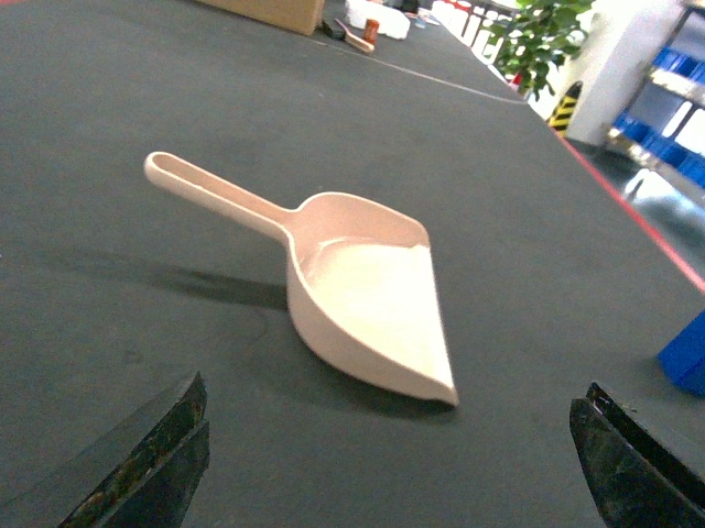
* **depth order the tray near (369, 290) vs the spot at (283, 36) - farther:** The spot at (283, 36).
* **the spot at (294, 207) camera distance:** 529 mm.
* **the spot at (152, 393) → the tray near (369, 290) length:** 212 mm.
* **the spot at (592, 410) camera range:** 95 mm.
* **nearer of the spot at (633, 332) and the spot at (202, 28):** The spot at (633, 332).
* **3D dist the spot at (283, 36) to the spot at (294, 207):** 910 mm.
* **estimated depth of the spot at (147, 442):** 76 mm.
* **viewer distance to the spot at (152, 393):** 296 mm.
